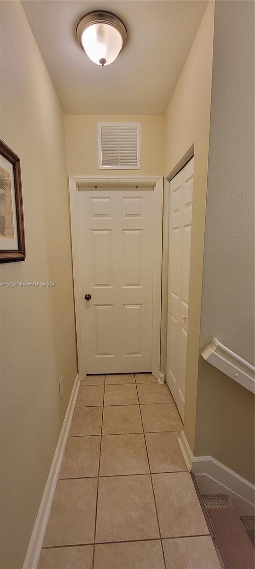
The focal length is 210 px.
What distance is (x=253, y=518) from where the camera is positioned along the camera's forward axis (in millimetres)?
1395

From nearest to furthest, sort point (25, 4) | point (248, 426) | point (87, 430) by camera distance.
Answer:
point (25, 4) → point (248, 426) → point (87, 430)

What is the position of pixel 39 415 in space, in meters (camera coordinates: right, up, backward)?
(-0.45, -0.66, -1.07)

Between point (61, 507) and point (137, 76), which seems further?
point (137, 76)

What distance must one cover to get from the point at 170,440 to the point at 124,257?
1.53 metres

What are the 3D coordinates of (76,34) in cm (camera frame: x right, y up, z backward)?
(-27, 129, -110)

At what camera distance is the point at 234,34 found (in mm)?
932

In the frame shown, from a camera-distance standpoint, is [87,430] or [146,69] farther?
[87,430]

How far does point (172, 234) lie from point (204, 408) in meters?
1.32

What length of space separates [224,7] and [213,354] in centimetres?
158

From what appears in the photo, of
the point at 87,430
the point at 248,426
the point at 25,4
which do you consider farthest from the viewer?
the point at 87,430

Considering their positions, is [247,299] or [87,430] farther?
[87,430]

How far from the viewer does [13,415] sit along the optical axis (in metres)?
0.80

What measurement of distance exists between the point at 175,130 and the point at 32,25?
3.20 feet

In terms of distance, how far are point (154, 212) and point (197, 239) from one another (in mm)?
926

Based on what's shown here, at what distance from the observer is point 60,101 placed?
5.41 feet

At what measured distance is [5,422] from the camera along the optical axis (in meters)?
0.75

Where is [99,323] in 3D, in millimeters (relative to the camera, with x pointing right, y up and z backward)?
(-288, -398, -2188)

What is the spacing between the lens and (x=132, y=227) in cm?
203

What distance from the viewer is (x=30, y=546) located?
90 cm

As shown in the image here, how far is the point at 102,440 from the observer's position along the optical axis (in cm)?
152

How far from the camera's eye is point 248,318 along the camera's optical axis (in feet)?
3.80

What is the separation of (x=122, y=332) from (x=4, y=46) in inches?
80.2
